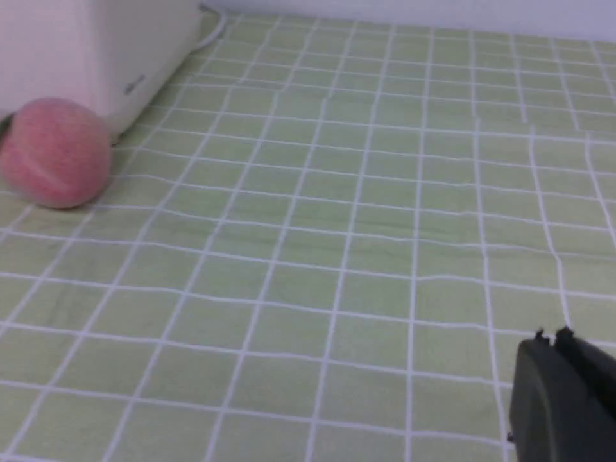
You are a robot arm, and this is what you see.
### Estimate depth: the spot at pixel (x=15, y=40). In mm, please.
The camera is 443 mm from the spot at pixel (x=15, y=40).

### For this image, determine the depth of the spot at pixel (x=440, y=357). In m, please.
Close to 0.332 m.

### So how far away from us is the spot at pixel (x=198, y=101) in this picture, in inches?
I'd say 22.9 in.

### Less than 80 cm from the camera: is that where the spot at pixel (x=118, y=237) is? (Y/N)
Y

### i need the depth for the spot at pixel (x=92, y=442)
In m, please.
Looks like 0.291 m.

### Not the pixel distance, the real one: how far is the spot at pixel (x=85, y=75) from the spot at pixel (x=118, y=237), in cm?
roughly 13.1 cm

